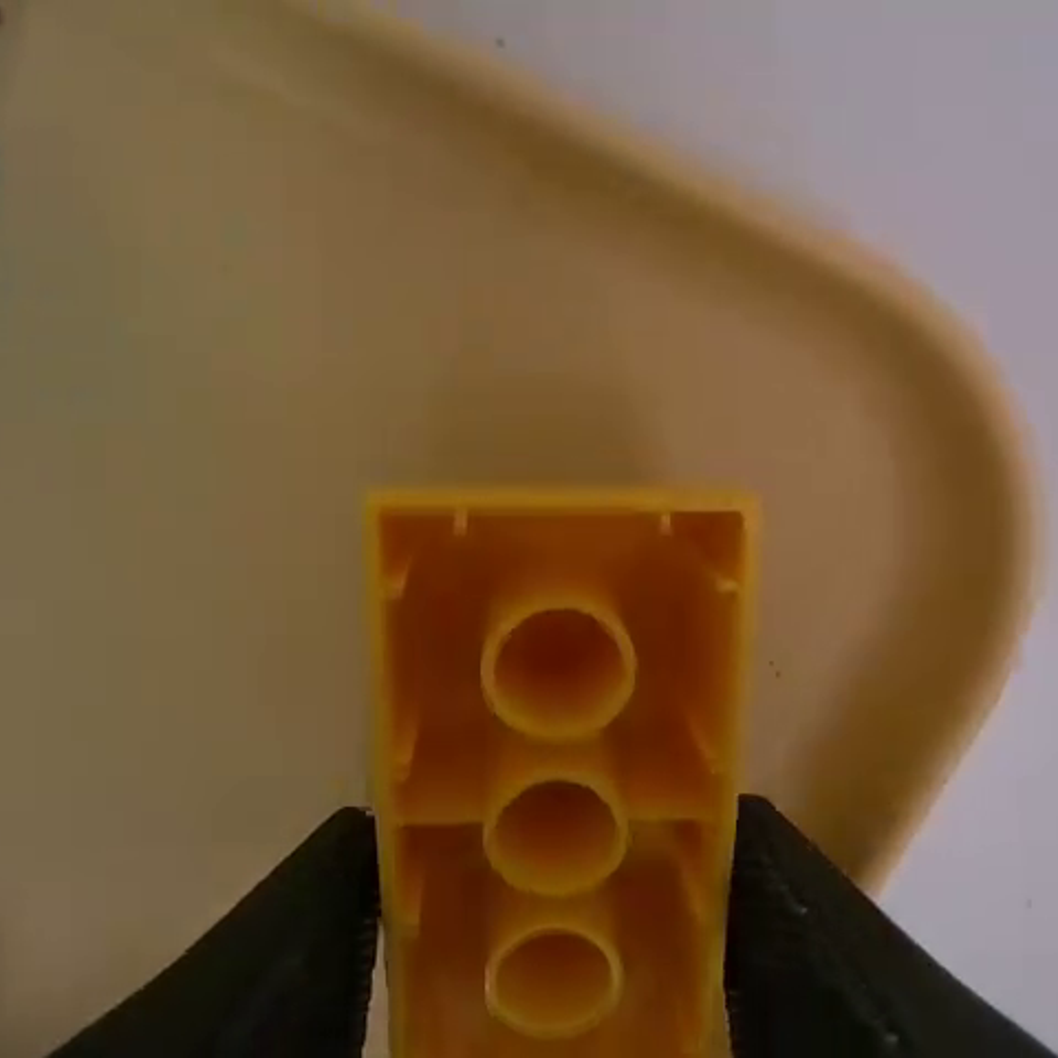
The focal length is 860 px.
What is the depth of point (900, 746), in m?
0.10
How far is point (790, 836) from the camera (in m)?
0.08
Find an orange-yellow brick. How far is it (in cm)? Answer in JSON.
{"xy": [402, 728], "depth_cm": 8.1}
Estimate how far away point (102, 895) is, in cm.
10.3
